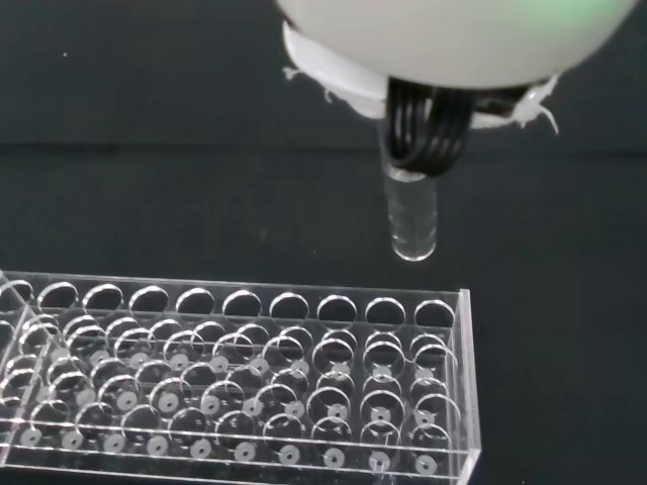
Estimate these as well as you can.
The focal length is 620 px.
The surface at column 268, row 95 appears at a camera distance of 51.1 centimeters.
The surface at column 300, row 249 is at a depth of 41.4 centimeters.
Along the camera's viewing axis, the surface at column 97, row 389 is 35.2 centimeters out.
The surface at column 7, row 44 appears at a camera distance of 56.9 centimeters.
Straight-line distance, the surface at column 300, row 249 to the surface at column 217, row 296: 6.6 centimeters.
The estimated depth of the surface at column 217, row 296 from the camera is 38.1 centimeters.
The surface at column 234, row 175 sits 45.8 centimeters from the camera.
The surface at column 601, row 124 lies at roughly 47.4 centimeters from the camera.
